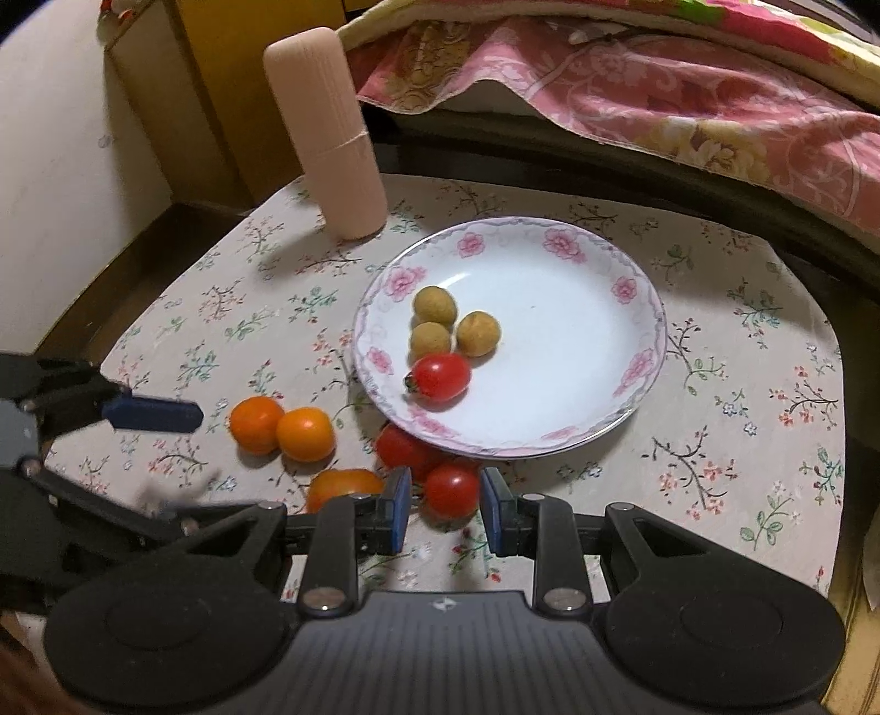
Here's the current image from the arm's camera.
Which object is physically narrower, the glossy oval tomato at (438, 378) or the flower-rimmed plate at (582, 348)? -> glossy oval tomato
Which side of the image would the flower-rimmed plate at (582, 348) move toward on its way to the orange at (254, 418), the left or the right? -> left
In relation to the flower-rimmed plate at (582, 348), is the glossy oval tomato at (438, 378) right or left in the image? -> left
